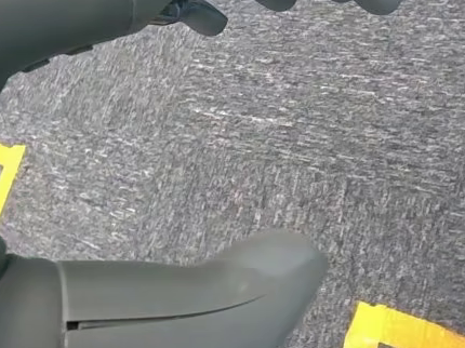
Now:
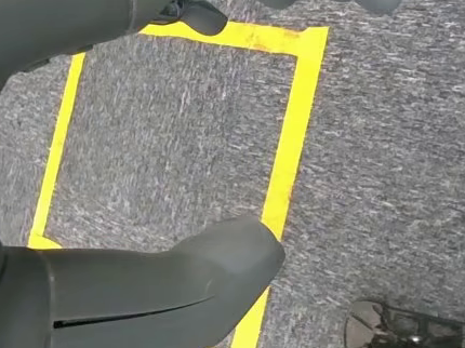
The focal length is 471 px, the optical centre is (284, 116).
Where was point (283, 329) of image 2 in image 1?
out of view
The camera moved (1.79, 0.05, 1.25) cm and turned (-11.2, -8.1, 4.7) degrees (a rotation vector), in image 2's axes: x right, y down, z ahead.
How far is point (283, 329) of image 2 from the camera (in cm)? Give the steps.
In image 1: out of view, so can't triangulate
Depth ~ 47.2 cm
